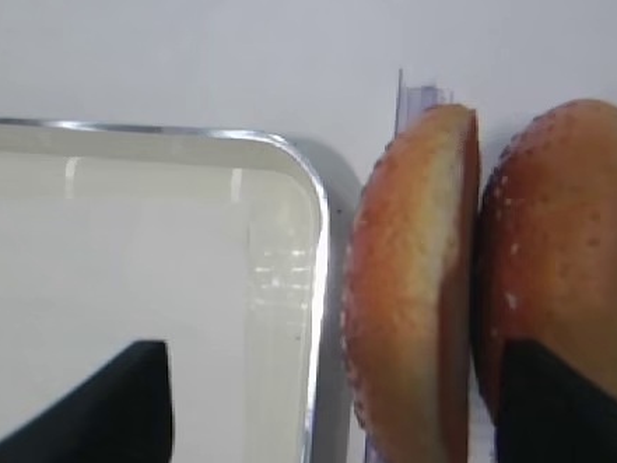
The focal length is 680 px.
how far is the point at [189, 239] from the point at [130, 239] in real life
A rough figure will do. Reply in plain English. Around 24 mm.
Need depth of the point at [357, 348] from the camera. A rough figure will do. Reply in plain English. Depth: 142 mm.
Which is closer to where the photo was taken from, the point at [328, 418] or the point at [542, 298]? Reply in plain English. The point at [542, 298], by the look of it.
I'd like the distance from the camera to the point at [335, 442]. A rough figure will do. Reply in plain English. It's 246 mm away.
What's the depth to the point at [130, 239]? A rough figure will do. Reply in plain English. 268 mm, roughly.
How far are the point at [13, 90] and the point at [542, 298] from each other? A rough figure will do. Reply in plain English. I get 232 mm.
If I'm looking through this camera, how far away is the point at [189, 239]? A rough figure will do. Reply in plain English. The camera is 261 mm from the point at [189, 239].
Estimate the distance from the camera to the point at [13, 90]. A rough figure will do. Reply in plain English. Looks like 284 mm.
